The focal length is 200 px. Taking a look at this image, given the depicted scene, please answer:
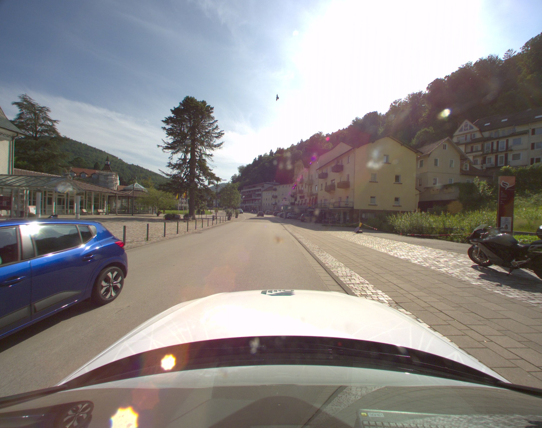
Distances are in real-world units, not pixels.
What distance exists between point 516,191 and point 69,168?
78.4 metres

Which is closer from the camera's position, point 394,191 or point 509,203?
point 509,203

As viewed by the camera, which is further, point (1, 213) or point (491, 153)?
point (491, 153)

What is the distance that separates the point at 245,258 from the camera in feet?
23.0

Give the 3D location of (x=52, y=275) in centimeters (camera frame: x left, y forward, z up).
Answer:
(289, 263, -81)

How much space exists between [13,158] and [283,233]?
26.8m

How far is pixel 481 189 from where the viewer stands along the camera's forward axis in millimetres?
29085

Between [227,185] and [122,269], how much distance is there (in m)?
37.4

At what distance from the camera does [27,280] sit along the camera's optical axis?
7.76ft

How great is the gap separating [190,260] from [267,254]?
2.64 metres

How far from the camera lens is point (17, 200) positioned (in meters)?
18.0

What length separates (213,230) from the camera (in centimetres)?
1756

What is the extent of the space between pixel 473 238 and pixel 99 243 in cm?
875

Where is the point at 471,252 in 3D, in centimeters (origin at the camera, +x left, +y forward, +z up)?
(-579, 596, -115)

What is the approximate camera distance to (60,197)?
24744 mm

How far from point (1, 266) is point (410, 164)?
4175 cm

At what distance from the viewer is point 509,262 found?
4.87 metres

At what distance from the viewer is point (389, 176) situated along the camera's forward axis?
109ft

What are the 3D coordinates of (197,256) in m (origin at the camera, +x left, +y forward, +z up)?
(2.77, 7.27, -1.55)

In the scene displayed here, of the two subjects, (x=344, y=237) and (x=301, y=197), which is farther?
(x=301, y=197)

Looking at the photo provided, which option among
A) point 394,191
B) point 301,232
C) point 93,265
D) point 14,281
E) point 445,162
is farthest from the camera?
point 445,162

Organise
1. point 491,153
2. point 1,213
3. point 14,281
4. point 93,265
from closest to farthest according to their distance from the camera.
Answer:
point 14,281, point 93,265, point 1,213, point 491,153

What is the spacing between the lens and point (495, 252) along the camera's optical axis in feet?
17.1
